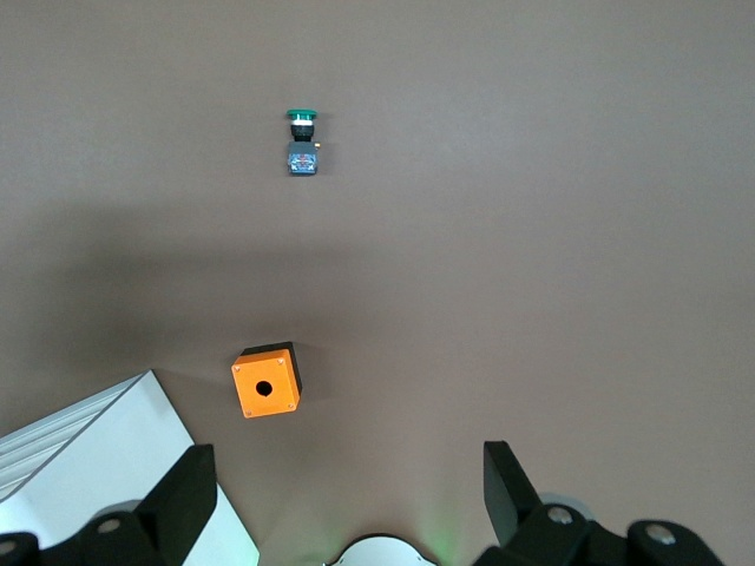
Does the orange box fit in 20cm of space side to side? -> Yes
